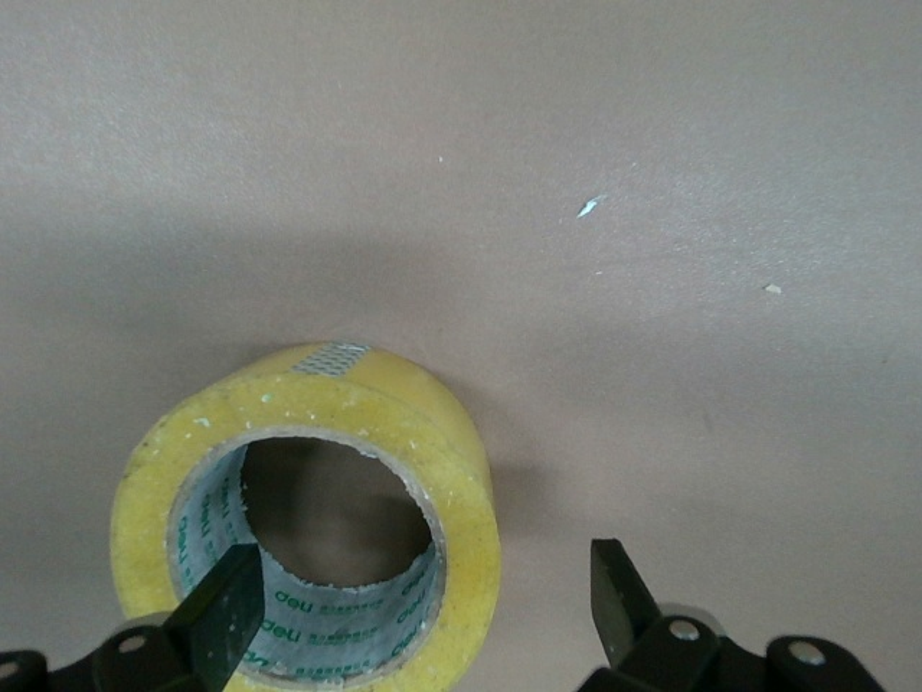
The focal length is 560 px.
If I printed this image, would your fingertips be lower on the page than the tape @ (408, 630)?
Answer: no
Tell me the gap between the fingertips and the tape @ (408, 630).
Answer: 2.2cm
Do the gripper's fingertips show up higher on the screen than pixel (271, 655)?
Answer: yes
